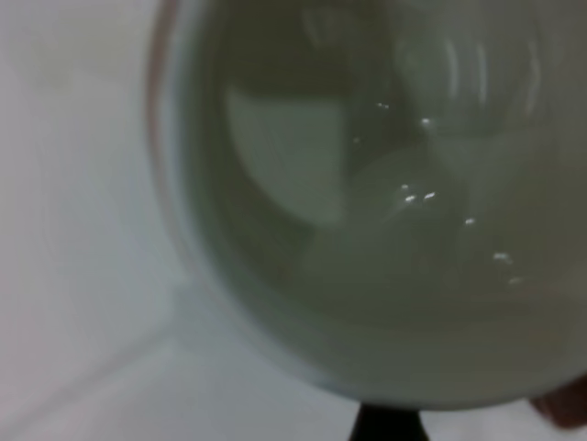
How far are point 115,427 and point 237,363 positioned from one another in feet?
0.146

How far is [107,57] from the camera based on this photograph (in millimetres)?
142

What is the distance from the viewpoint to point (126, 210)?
0.511 feet

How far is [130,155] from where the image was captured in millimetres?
151

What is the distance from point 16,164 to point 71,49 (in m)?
0.034

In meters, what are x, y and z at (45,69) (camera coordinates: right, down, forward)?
(-0.061, -0.039, 0.142)

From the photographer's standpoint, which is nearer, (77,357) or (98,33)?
(98,33)

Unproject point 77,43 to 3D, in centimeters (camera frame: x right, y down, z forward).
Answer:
(-5.3, -4.5, 14.0)

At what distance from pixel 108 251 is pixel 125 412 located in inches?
2.16

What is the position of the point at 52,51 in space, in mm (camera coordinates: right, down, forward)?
(-59, -43, 141)

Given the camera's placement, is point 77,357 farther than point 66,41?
Yes

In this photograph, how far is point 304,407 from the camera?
182mm

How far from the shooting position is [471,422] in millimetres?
191

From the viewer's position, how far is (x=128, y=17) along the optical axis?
13.9cm

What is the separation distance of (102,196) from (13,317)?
1.81 inches

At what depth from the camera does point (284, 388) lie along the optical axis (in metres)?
0.179

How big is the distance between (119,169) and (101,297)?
0.039m

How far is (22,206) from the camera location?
0.501 ft

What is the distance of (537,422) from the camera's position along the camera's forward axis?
0.194 m

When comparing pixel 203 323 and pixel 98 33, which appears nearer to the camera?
pixel 98 33
